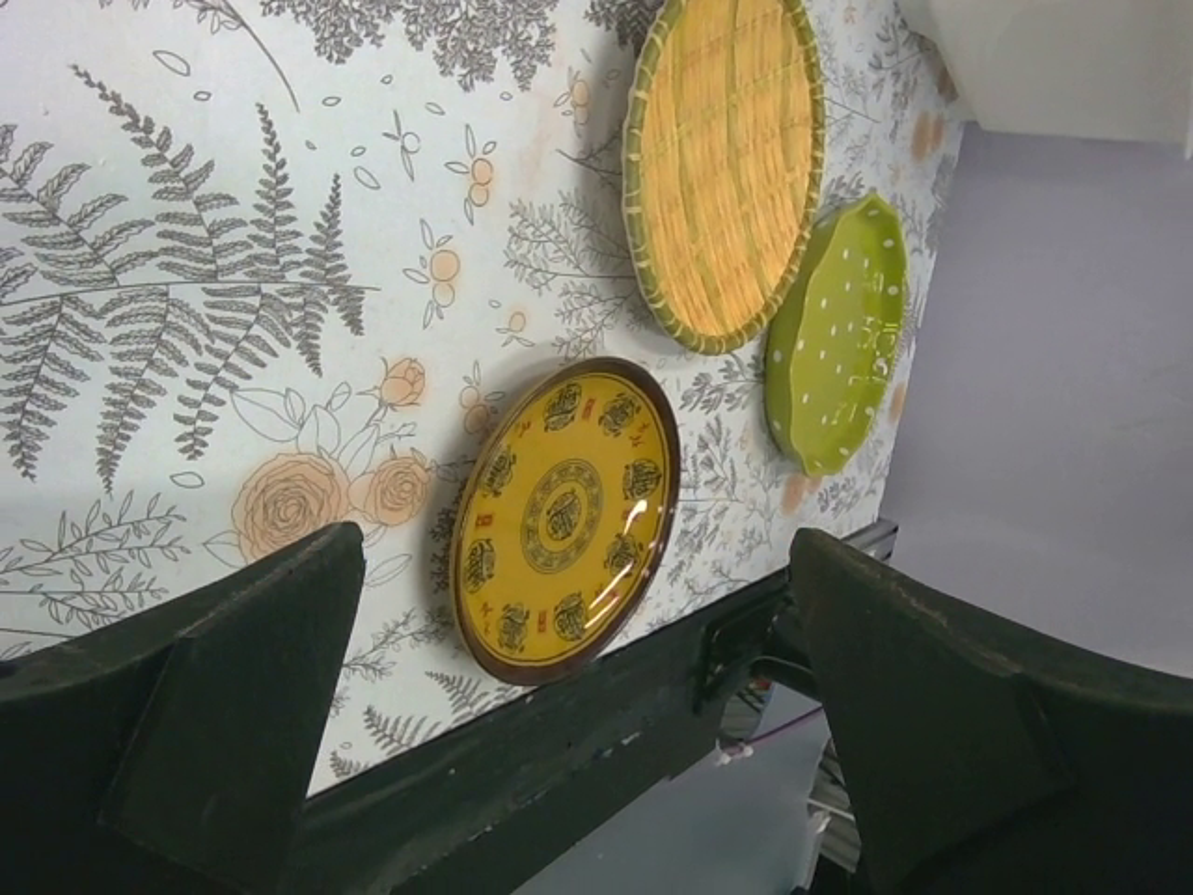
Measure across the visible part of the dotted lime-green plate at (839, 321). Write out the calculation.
Actual size ≈ 18.8 cm
Opposite edges: (791, 455), (886, 204)
Size in the image = sqrt((886 - 791)^2 + (455 - 204)^2) = 268 px
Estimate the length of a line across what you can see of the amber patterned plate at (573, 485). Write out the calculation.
Actual size ≈ 14.7 cm
Opposite edges: (511, 680), (618, 360)
Size in the image = sqrt((618 - 511)^2 + (680 - 360)^2) = 337 px
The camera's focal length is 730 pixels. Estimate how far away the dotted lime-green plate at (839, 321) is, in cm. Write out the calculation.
Distance from the camera = focal length * actual size / size in the image = 730 * 18.8 / 268 = 51.2 cm
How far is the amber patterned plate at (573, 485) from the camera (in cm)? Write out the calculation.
Distance from the camera = focal length * actual size / size in the image = 730 * 14.7 / 337 = 31.8 cm
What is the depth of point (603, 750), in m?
0.43
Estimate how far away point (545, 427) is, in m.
0.31
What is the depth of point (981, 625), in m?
0.09
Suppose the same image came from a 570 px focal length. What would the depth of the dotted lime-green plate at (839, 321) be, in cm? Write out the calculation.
Distance from the camera = focal length * actual size / size in the image = 570 * 18.8 / 268 = 40.0 cm
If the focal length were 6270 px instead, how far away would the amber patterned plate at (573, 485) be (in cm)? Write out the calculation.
Distance from the camera = focal length * actual size / size in the image = 6270 * 14.7 / 337 = 273.5 cm
